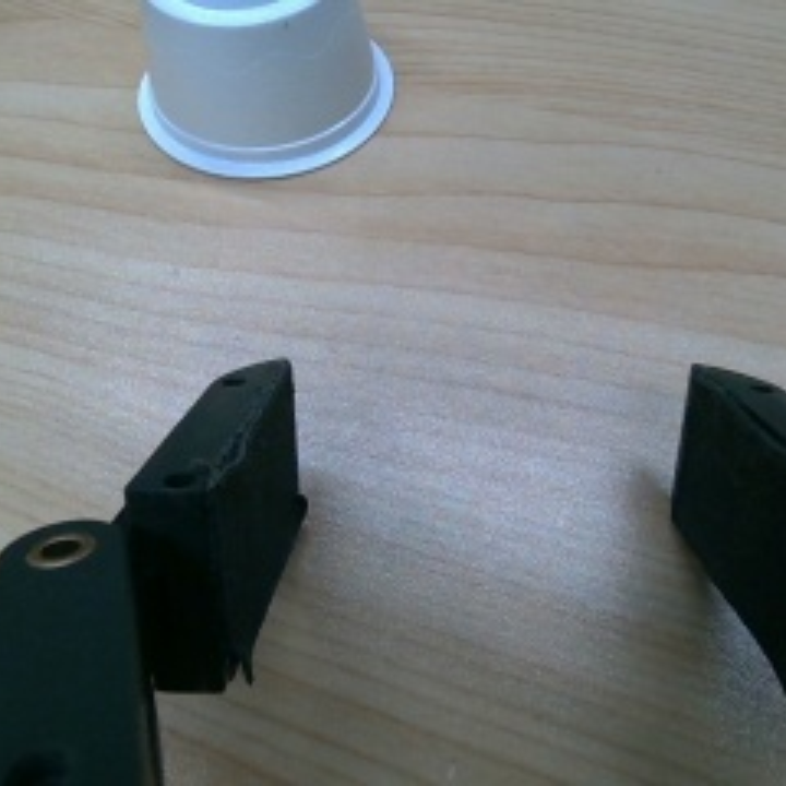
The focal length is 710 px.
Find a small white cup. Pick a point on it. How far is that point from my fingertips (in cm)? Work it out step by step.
Where the fingertips would meet: at (487, 434), depth ≈ 11.2 cm
Small white cup: at (266, 90), depth ≈ 12.8 cm
Forward = object depth − fingertip depth = 12.8 − 11.2 = 1.6 cm
Right of the fingertips ≈ -3.9 cm
Down from the fingertips ≈ -6.1 cm
Total distance = √(forward² + right² + down²) = √(1.6² + (-3.9)² + (-6.1)²) = 7.4 cm
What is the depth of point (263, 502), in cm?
7.8
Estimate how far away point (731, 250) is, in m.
0.132
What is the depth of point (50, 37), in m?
0.161
